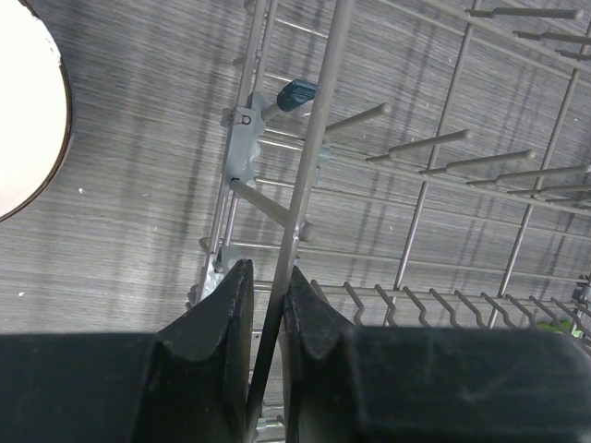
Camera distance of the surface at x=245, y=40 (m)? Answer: 0.244 m
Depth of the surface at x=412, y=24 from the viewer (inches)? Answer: 11.2 in
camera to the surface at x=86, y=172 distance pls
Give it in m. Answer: 0.227 m
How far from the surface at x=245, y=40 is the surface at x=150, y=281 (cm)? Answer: 16.6 cm
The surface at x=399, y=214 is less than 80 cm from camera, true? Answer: yep
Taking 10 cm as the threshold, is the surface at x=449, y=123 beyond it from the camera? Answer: yep
